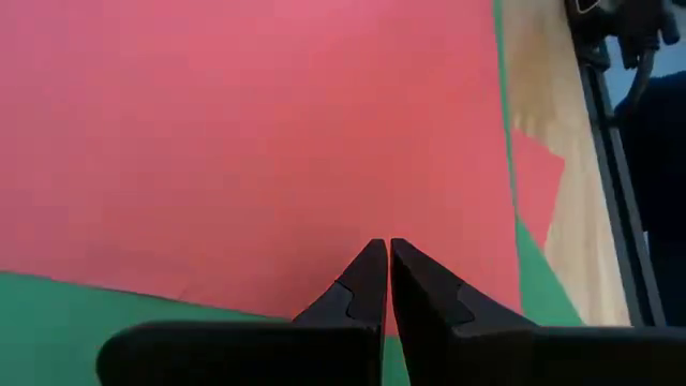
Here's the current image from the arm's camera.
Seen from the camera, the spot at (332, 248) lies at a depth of 122mm.
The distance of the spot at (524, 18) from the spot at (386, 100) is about 127mm.
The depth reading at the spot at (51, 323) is 92mm.
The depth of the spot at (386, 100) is 152mm.
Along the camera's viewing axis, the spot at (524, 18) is 210mm out.
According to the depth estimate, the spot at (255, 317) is 108mm from the camera.
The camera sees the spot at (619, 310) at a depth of 147mm.
